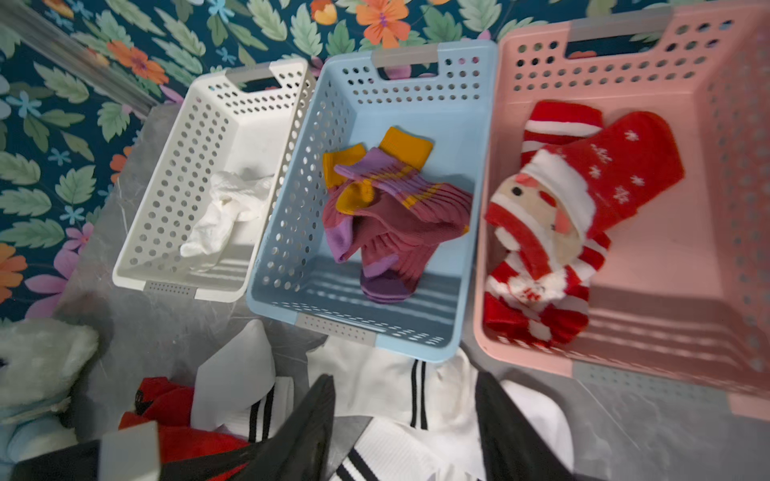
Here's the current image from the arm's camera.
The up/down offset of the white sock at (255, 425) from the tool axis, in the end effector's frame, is 9 in down.
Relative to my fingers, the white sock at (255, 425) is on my left.
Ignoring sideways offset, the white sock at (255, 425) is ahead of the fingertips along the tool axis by 5 in.
